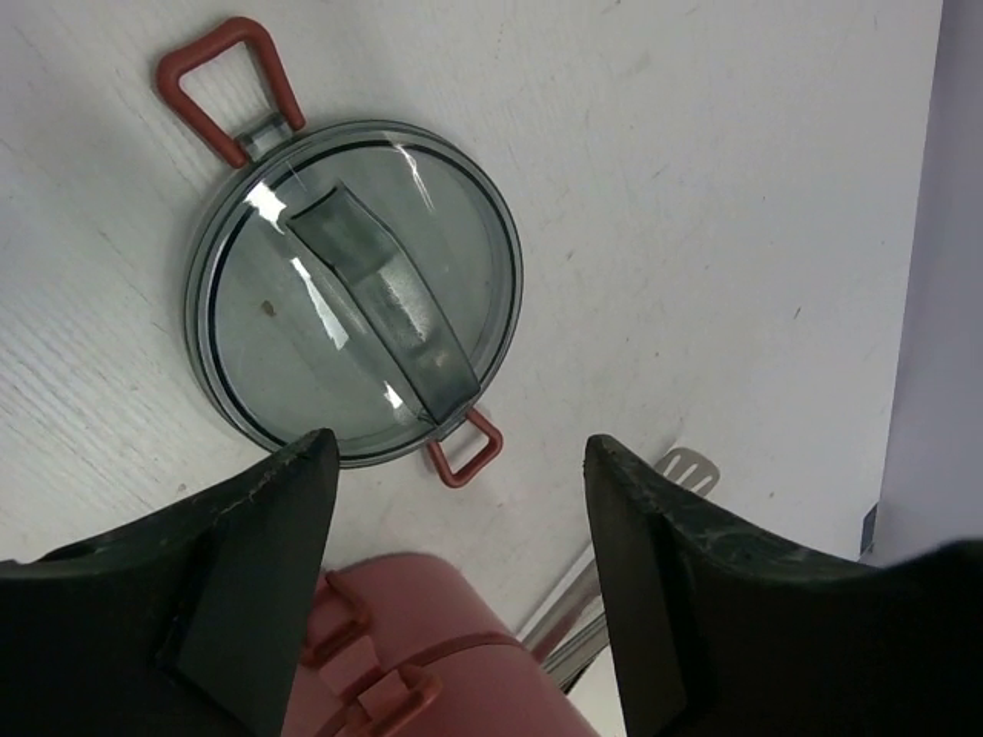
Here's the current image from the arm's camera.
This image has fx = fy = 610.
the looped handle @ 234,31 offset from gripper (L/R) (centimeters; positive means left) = +7.1
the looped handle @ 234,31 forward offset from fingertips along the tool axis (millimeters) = 115
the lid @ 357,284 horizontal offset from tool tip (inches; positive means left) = +1.4
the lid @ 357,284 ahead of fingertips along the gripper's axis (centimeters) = 6.7
